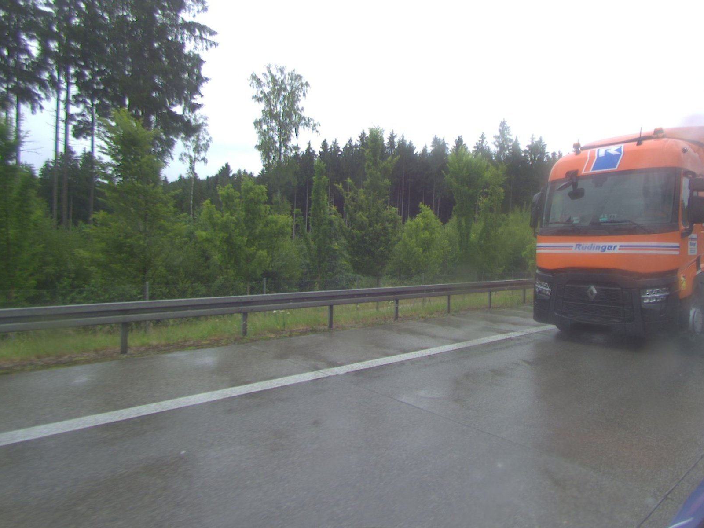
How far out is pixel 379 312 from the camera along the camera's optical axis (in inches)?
479

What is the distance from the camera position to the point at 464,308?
14150 mm

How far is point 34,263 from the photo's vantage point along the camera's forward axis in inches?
368

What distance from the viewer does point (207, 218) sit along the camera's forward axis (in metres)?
11.3

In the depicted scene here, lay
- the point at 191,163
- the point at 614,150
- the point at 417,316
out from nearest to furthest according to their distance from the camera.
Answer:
the point at 614,150 < the point at 417,316 < the point at 191,163

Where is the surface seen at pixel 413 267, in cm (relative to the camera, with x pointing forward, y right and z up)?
(1635, 231, -14)

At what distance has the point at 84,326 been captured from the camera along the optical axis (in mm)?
6640

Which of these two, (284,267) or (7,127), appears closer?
(7,127)

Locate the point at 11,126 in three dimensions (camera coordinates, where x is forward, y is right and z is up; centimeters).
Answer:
(890, -669, 260)

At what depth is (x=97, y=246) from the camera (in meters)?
9.80

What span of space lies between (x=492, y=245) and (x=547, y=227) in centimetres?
1126

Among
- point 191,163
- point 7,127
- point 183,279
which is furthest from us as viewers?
point 191,163

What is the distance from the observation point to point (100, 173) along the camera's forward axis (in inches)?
393

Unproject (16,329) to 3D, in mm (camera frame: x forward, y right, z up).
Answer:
(6170, -4548, -860)

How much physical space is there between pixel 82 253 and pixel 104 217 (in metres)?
0.88

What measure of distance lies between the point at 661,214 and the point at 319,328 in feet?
22.7

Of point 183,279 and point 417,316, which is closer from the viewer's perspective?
point 417,316

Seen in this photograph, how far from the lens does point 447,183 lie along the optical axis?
17621 mm

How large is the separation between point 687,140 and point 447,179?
10.5 metres

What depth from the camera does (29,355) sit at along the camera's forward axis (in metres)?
8.33

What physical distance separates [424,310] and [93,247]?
8.75 meters

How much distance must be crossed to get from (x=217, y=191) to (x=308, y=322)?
13.3ft

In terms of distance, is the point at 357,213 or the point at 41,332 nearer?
the point at 41,332
